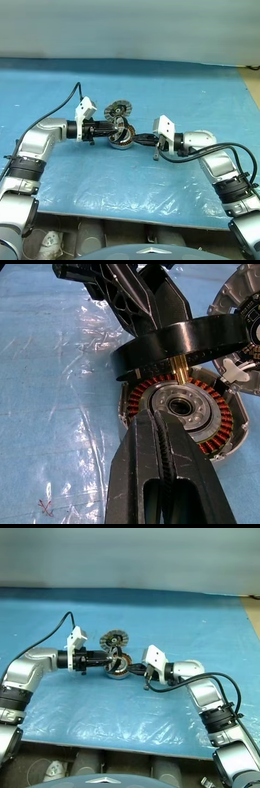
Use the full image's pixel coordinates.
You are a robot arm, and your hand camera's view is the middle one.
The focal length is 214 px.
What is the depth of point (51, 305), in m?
0.335
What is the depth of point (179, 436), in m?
0.074
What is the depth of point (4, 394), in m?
0.202
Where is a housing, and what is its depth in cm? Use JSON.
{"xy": [184, 410], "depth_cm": 15.1}
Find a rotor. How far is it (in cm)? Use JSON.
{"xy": [184, 345], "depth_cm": 9.1}
